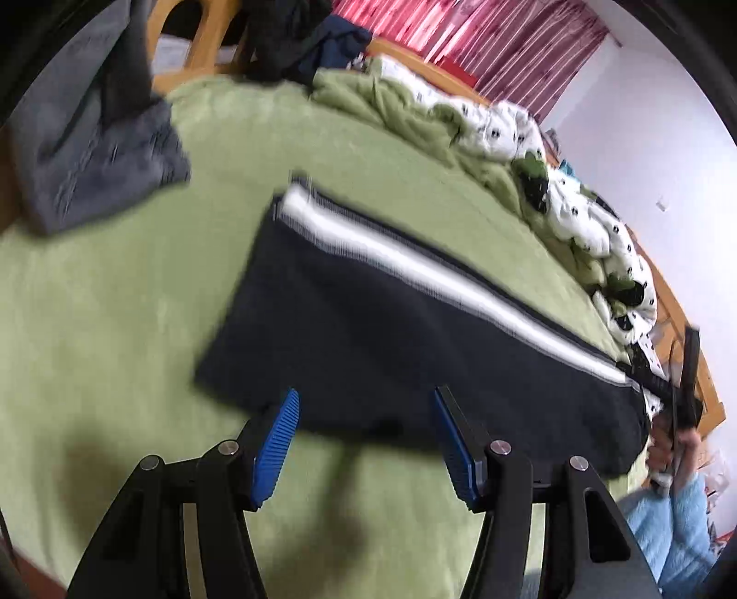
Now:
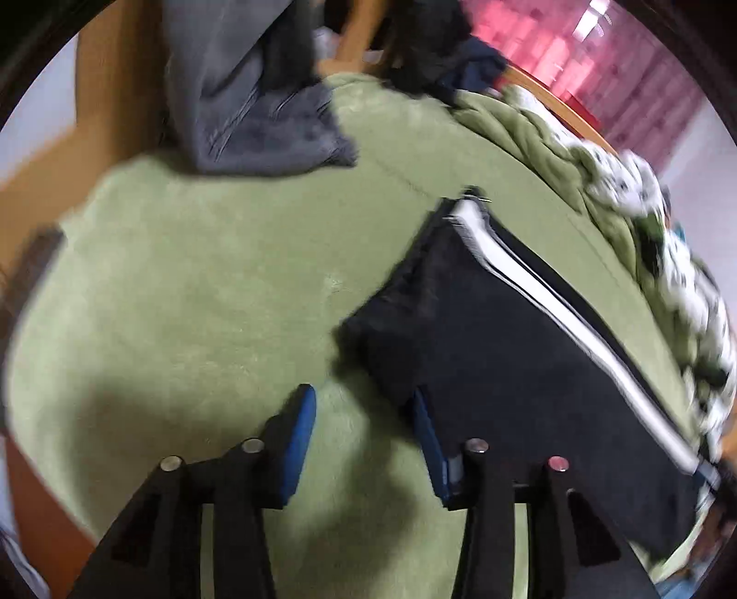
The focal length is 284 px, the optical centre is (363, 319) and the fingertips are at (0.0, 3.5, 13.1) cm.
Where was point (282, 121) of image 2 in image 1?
[119, 157]
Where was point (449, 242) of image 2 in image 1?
[281, 236]
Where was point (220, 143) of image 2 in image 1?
[66, 196]
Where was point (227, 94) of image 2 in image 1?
[69, 144]
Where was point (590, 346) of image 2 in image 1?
[459, 297]
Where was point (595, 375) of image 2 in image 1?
[471, 323]
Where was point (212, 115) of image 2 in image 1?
[55, 173]
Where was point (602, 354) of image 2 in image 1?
[477, 301]
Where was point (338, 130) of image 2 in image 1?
[177, 148]
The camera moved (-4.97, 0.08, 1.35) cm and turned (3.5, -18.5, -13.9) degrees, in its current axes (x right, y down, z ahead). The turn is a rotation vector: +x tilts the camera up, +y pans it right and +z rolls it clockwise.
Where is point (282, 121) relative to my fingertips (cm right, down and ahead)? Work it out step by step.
Match in image 1: (119, 157)
Lens distortion: too large to triangulate
Depth by eye ≈ 20.9 cm
Right of the camera ≈ -7.6 cm
Down from the camera ≈ -18.5 cm
Offset = (right, down, depth) − fingertips = (-7.6, -18.5, 20.9) − (0.0, 3.5, 13.1) = (-7.6, -22.0, 7.8) cm
Would the fingertips close on that exact spot? no
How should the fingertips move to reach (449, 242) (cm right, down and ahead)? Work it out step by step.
Match in image 1: (281, 236)
Lens distortion: too large to triangulate
Depth by eye ≈ 20.0 cm
Right of the camera ≈ 6.4 cm
Down from the camera ≈ -5.8 cm
Offset = (right, down, depth) − fingertips = (6.4, -5.8, 20.0) − (0.0, 3.5, 13.1) = (6.4, -9.3, 6.9) cm
Would the fingertips close on that exact spot? no
